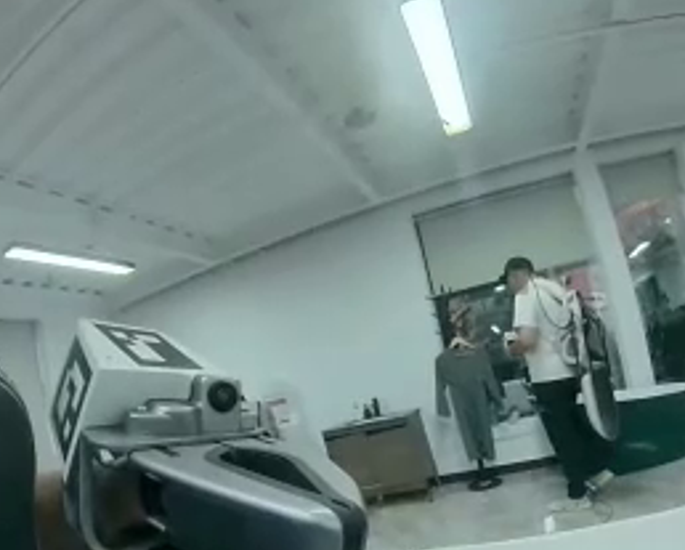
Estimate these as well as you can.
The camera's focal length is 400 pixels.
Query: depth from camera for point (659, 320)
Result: 2754 mm.
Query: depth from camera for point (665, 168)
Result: 2928 mm.
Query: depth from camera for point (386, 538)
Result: 2262 mm.
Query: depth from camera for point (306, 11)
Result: 1875 mm.
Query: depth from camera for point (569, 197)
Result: 3228 mm.
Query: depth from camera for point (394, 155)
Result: 3190 mm.
